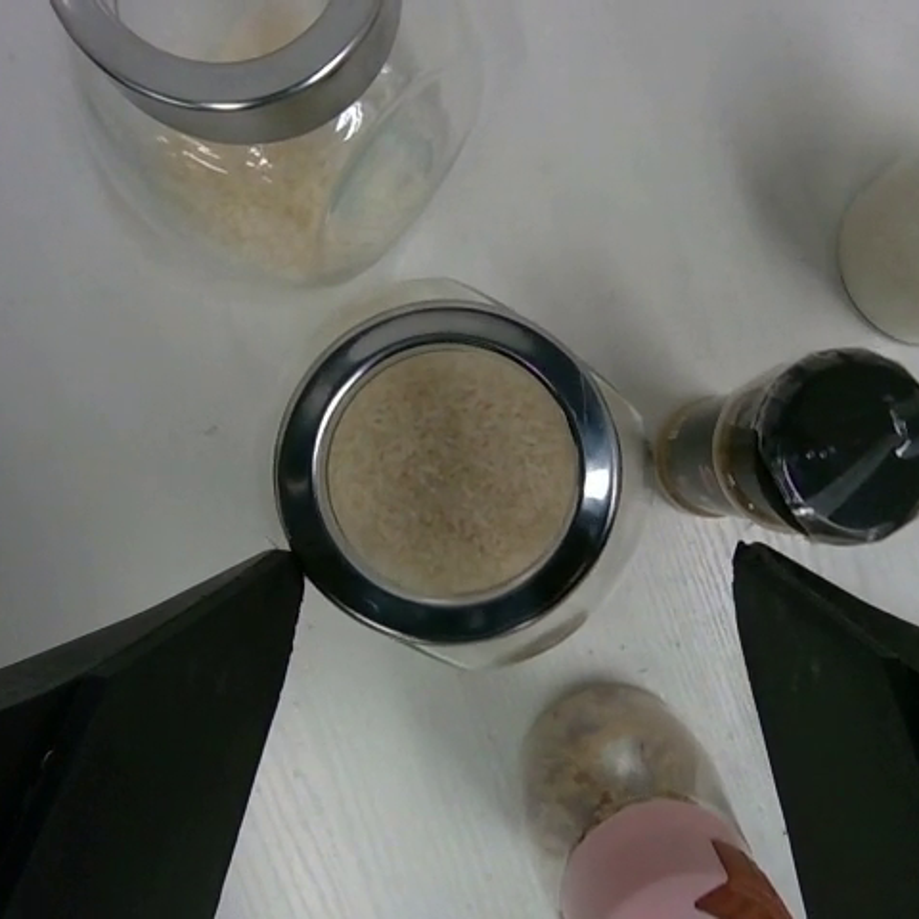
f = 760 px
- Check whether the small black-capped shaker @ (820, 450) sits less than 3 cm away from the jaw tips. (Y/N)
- N
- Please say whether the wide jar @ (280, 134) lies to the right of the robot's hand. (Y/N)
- N
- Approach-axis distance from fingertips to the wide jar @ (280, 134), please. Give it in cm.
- 7.5 cm
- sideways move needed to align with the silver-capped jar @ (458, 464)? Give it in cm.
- Left by 1.1 cm
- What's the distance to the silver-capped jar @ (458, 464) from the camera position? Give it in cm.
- 14.8 cm
